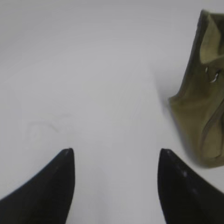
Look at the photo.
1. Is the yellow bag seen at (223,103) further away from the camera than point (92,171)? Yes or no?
no
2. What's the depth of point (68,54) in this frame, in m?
0.615 metres
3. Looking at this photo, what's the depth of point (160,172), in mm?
114 millimetres
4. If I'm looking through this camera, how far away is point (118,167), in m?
0.403 metres
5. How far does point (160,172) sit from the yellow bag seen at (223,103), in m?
0.230 metres
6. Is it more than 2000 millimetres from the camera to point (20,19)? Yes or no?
no
